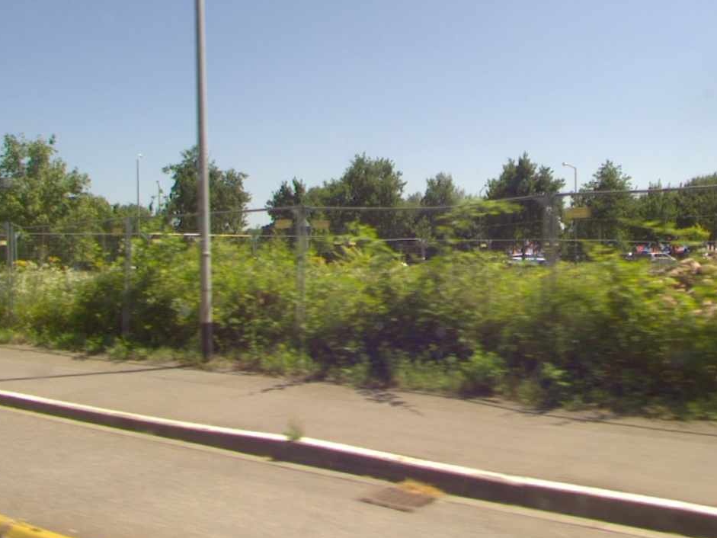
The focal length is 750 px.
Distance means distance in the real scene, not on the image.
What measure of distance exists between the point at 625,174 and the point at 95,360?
69654 millimetres

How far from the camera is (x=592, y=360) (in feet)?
23.8

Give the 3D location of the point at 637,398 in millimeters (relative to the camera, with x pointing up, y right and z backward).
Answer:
(-1181, 2641, -6903)

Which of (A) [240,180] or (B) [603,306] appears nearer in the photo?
(B) [603,306]

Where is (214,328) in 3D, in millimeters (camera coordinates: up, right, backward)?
(-799, -2012, -10744)

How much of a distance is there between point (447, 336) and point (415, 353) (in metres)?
0.44

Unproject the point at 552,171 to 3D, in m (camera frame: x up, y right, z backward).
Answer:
(8.75, 18.26, -68.79)

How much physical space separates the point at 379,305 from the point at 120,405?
314cm

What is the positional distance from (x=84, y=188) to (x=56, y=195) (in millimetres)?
1185

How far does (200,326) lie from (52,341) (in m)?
2.84

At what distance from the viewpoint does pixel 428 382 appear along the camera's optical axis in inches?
314

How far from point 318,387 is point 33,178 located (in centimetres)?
1963

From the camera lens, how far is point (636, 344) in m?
7.04

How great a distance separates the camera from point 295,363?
9339mm

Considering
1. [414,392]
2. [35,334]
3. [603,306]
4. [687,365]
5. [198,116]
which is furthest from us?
[35,334]

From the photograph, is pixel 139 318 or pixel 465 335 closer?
pixel 465 335

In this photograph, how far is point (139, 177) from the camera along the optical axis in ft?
210

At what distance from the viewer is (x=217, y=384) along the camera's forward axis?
8.89 m

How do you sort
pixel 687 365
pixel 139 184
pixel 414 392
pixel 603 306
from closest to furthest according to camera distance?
1. pixel 687 365
2. pixel 603 306
3. pixel 414 392
4. pixel 139 184

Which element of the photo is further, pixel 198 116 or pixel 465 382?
pixel 198 116

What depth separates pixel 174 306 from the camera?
1109 cm

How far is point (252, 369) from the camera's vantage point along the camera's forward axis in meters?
9.58

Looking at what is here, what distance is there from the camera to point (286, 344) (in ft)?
32.2
